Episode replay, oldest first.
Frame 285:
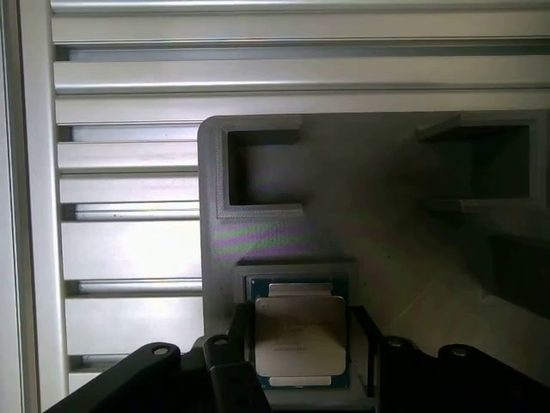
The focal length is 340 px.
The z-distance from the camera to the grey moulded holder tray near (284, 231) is 16 cm.
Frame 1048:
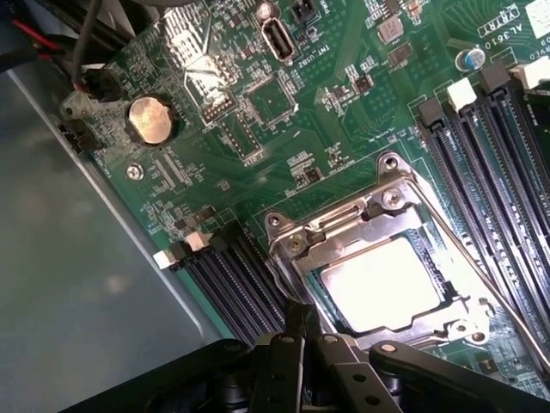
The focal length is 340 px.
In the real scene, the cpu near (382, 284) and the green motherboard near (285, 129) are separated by 8 cm, point to point.
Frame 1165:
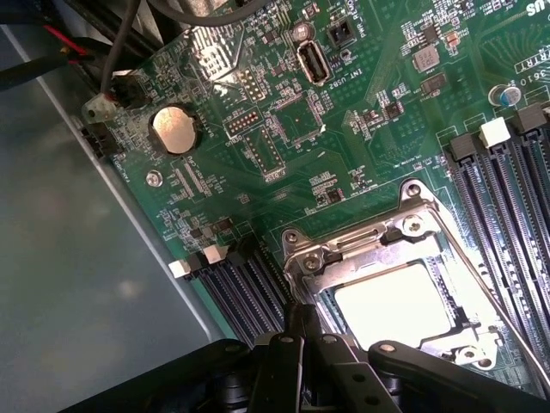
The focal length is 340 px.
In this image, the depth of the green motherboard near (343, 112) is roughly 13 cm.
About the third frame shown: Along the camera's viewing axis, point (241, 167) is 15 cm out.
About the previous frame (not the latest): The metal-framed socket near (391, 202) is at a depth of 14 cm.
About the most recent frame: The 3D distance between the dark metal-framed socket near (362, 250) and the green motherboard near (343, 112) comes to 6 cm.
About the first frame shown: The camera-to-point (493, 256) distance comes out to 16 cm.
